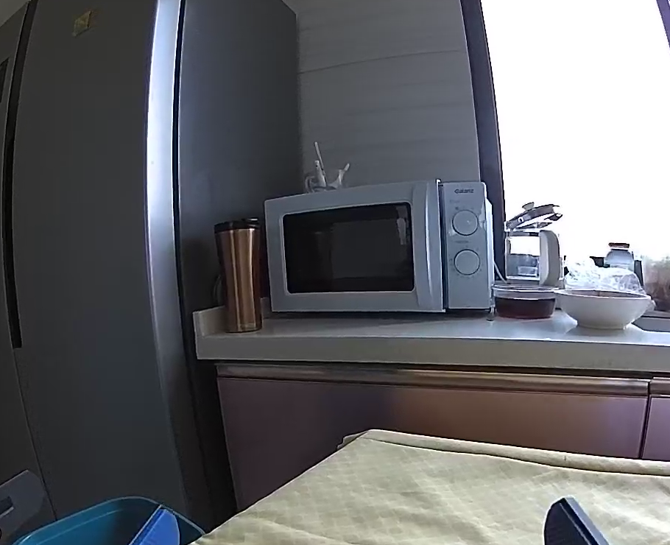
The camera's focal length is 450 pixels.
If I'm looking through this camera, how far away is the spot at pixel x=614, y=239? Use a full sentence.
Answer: In this image, the depth of the spot at pixel x=614, y=239 is roughly 42.4 inches.
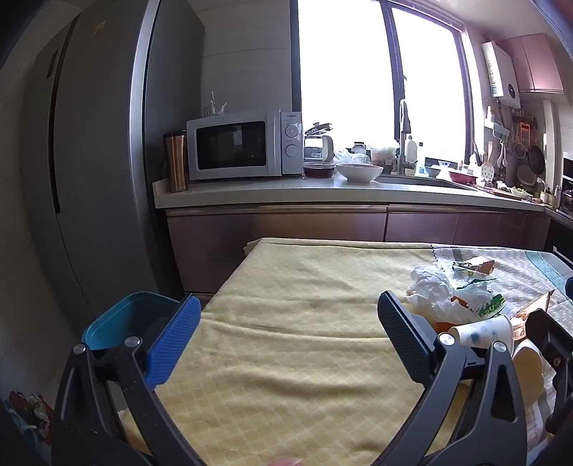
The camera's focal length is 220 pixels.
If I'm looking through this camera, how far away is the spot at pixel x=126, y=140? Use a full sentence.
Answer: In this image, the depth of the spot at pixel x=126, y=140 is roughly 18.0 inches.
